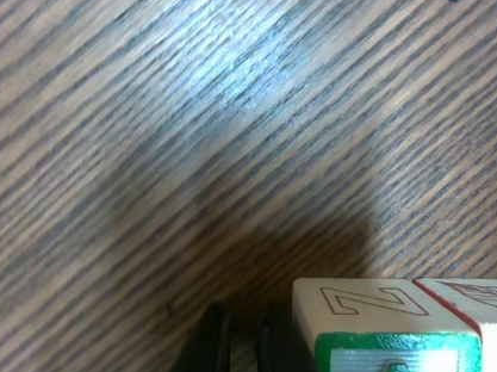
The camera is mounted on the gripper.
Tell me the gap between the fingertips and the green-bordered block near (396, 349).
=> 39 millimeters
